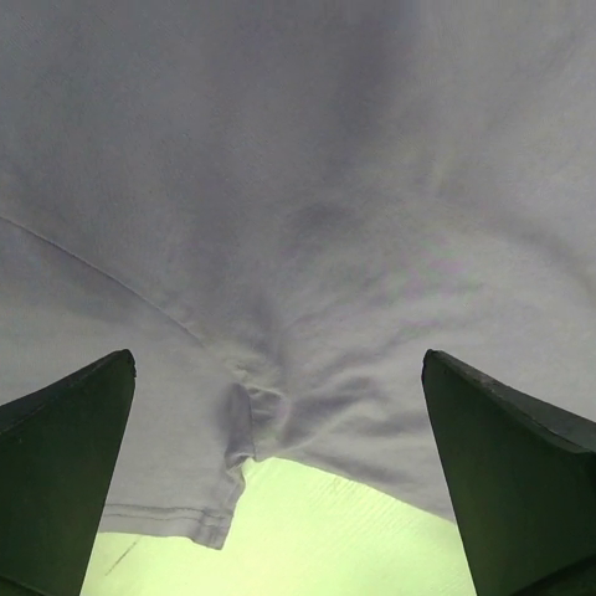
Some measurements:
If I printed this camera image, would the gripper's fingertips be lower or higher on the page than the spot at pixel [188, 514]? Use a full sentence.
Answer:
The gripper's fingertips are higher in the camera image.
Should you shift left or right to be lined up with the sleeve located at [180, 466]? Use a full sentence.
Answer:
Compared with the jaws, the sleeve located at [180, 466] is off to the left.
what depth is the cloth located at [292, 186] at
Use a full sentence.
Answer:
From the lens, the cloth located at [292, 186] is about 15.0 cm away.
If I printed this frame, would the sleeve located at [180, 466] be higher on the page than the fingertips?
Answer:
No.
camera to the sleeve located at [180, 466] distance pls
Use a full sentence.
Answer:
From the viewpoint of this photo, the sleeve located at [180, 466] is 21.5 cm away.
